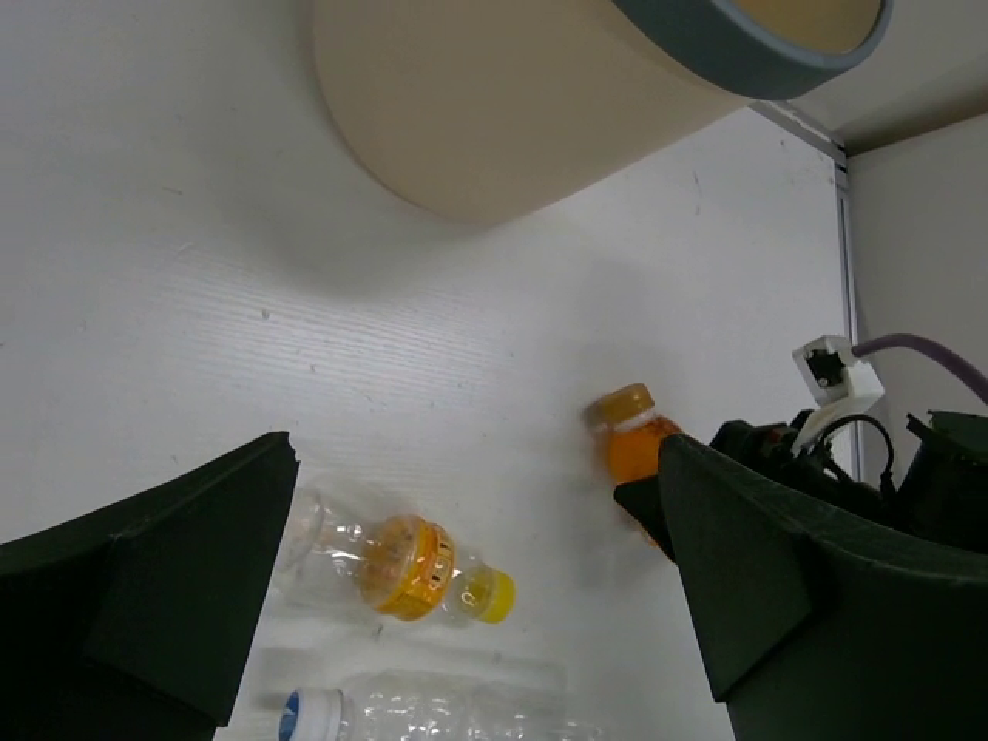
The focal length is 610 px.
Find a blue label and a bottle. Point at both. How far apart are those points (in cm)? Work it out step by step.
Blue label: at (289, 717), depth ≈ 30.1 cm
Bottle: at (399, 567), depth ≈ 32.4 cm
Difference across the image ≈ 8.6 cm
Depth difference = 32.4 - 30.1 = 2.3 cm
Distance = √(difference across the image² + depth difference²) = √(8.6² + 2.3²) = 8.9 cm
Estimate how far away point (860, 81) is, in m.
0.683
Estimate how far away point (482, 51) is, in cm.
25.9
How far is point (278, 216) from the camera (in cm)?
35.9
